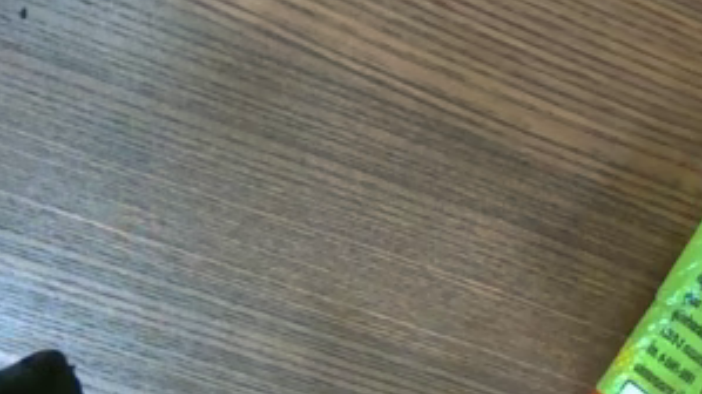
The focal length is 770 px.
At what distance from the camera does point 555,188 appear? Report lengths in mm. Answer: Somewhere near 188 millimeters.
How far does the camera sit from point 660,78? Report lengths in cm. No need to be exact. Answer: 18 centimeters, roughly.
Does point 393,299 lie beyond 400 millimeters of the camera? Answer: No
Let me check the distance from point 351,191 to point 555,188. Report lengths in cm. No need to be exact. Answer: The distance is about 5 centimeters.
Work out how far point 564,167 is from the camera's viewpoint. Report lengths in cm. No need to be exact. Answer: Roughly 19 centimeters.
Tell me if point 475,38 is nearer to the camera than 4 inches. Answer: No
